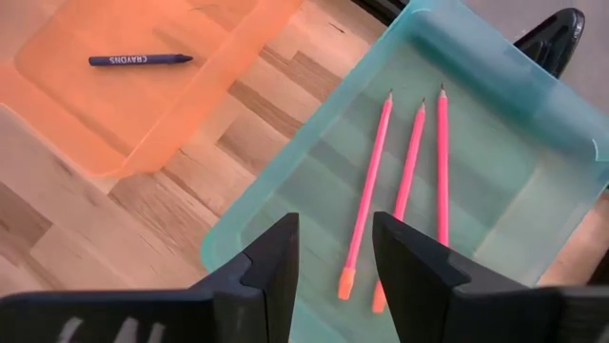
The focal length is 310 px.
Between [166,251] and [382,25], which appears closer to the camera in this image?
[166,251]

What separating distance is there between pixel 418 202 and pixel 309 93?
137 mm

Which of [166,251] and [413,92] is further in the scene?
[413,92]

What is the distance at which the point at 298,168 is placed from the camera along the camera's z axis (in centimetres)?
27.0

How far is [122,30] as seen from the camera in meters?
0.280

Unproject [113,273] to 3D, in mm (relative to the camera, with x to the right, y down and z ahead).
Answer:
(-165, 85, 255)

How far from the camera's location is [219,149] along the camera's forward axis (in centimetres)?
27.1

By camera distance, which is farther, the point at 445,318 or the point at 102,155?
the point at 102,155

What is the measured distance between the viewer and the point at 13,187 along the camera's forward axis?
10.23 inches

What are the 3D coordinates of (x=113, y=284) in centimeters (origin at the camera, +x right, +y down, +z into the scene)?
(-16.4, 9.4, 25.4)

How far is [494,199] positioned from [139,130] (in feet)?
1.054

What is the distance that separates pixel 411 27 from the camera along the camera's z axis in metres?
0.257

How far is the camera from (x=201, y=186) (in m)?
0.267

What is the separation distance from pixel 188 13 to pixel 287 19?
92mm

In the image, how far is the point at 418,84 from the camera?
28.4 cm

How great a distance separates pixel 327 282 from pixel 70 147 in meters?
0.252

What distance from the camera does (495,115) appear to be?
282mm
